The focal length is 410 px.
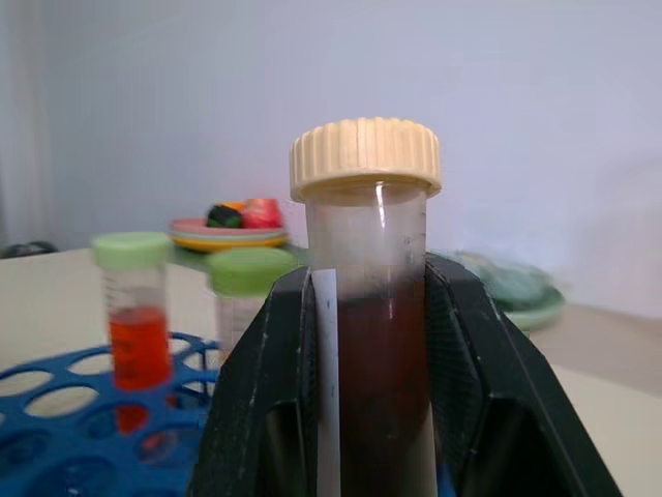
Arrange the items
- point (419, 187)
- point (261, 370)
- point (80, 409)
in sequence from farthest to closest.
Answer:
1. point (80, 409)
2. point (419, 187)
3. point (261, 370)

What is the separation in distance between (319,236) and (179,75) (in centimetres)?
90.2

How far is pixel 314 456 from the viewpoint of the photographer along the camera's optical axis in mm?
67

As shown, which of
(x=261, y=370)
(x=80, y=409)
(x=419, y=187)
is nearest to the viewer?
(x=261, y=370)

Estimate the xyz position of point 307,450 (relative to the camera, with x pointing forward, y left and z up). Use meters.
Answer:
(0.063, 0.003, -0.031)

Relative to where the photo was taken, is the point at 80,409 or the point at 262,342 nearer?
the point at 262,342

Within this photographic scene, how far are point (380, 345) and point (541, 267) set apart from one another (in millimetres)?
519

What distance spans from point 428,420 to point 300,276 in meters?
0.040

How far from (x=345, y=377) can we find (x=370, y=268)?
2.2 centimetres

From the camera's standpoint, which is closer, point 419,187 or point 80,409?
point 419,187

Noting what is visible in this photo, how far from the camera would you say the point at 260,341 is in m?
0.067

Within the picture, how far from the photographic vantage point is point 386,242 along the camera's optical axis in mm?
78

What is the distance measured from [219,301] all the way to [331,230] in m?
0.094

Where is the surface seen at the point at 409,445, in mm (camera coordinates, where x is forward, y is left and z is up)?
(81, -16, -39)

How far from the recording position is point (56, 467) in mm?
146

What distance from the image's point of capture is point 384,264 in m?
0.078

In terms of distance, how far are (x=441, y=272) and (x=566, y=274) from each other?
510mm

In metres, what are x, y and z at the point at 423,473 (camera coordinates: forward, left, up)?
(0.084, -0.020, -0.046)

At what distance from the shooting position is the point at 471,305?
7.1 centimetres

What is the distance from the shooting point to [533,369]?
61 millimetres

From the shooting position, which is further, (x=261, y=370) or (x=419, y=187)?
(x=419, y=187)

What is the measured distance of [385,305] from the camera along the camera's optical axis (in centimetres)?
7.9

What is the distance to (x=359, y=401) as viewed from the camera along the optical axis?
0.079 metres
